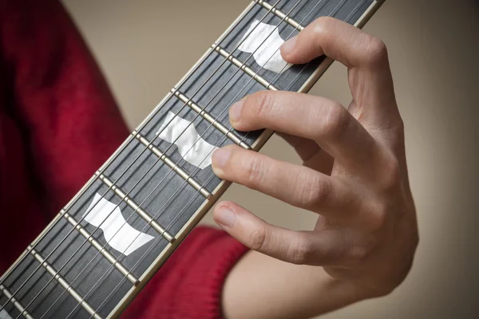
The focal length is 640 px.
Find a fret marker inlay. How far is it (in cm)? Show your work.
Location: (115, 226)
Edges: (90, 203), (139, 247)
Apparent size = √((139 - 90)² + (247 - 203)²) = 66 px
True size ≈ 3.2 cm
Distance = focal length × true size / apparent size = 640 × 3.2 / 66 = 31.0 cm
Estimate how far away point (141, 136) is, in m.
0.322
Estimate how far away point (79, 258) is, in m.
0.314
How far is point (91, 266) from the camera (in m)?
0.311
